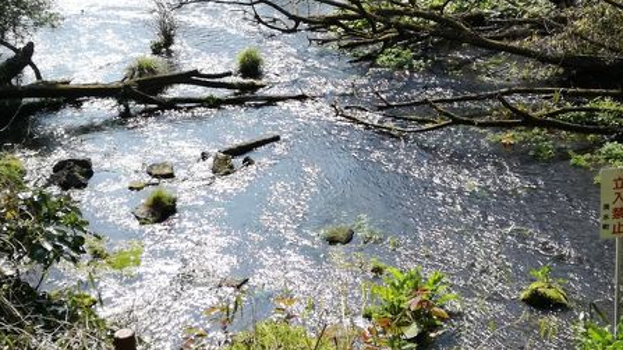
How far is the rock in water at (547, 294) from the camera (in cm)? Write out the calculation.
Endpoints: (520, 295), (568, 303)
True span ≈ 40.8 cm
Span in the image = sqrt((568 - 520)^2 + (303 - 295)^2) = 49 px
Focal length ≈ 730 px
Depth = focal length * true span / span in the image = 730 * 40.8 / 49 = 607.8 cm
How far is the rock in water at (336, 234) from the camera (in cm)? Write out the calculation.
Endpoints: (321, 235), (354, 234)
True span ≈ 32.8 cm
Span in the image = sqrt((354 - 321)^2 + (235 - 234)^2) = 33 px
Depth = focal length * true span / span in the image = 730 * 32.8 / 33 = 725.6 cm
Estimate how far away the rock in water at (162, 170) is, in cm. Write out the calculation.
Endpoints: (146, 171), (174, 169)
True span ≈ 34.2 cm
Span in the image = sqrt((174 - 146)^2 + (171 - 169)^2) = 28 px
Depth = focal length * true span / span in the image = 730 * 34.2 / 28 = 891.6 cm
